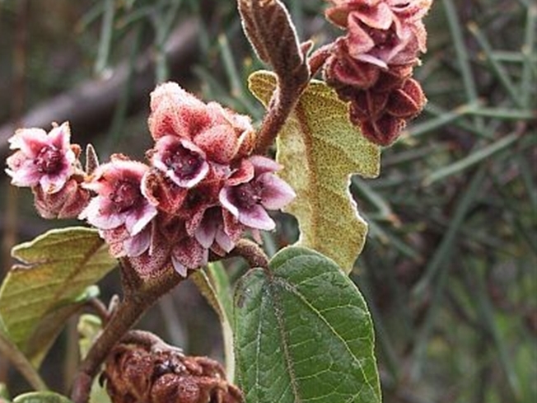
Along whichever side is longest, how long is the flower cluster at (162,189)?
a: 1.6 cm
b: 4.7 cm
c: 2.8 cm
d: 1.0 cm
b
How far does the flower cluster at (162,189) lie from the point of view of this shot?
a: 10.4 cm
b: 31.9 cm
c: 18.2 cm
b
